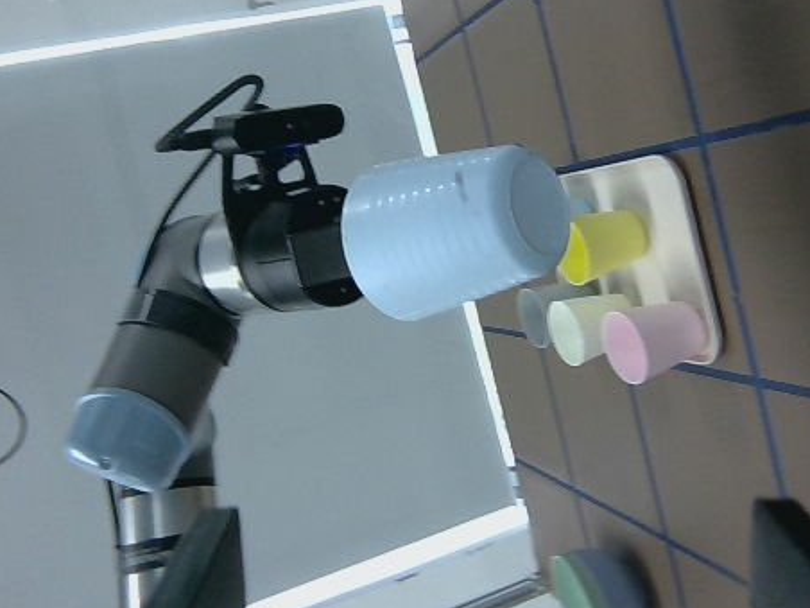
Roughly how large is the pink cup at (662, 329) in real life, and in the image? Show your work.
Actual span ≈ 10.5 cm
Edges: (607, 357), (698, 312)
Apparent span = √((698 − 607)² + (357 − 312)²) = 102 px
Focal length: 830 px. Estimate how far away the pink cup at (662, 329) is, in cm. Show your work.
Depth = focal length × actual span ÷ apparent span = 830 × 10.5 ÷ 102 = 85.4 cm
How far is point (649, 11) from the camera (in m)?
0.817
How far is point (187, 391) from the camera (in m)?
0.560
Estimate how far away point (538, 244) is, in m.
0.445
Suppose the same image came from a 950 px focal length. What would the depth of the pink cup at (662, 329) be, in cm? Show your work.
Depth = focal length × actual span ÷ apparent span = 950 × 10.5 ÷ 102 = 97.8 cm
